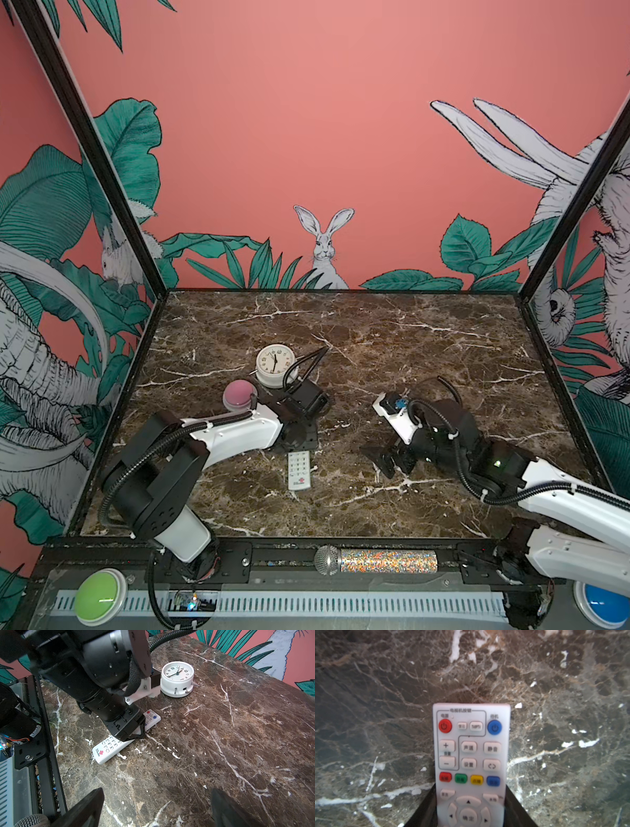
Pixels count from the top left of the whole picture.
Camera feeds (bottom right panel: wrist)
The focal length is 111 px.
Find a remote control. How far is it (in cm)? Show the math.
Pixel: (471, 749)
Edges: (435, 765), (506, 765)
Size in the image = 506 - 435 = 71 px
Physical size ~ 4.7 cm
Depth = focal length * physical size / size in the image = 111 * 4.7 / 71 = 7.3 cm
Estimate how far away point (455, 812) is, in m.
0.077
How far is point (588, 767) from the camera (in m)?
0.110
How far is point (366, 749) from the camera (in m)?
0.087
